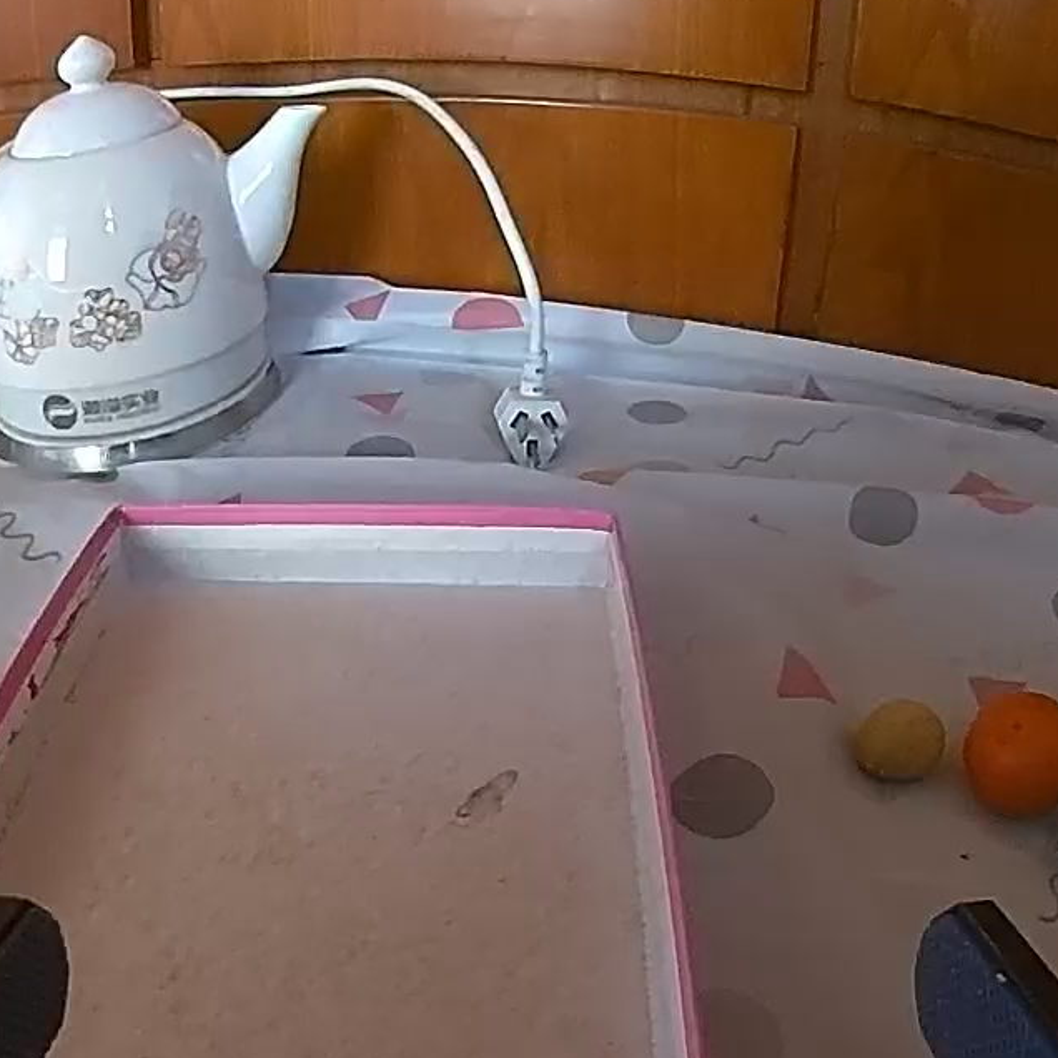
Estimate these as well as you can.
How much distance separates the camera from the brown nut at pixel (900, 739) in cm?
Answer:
29.6
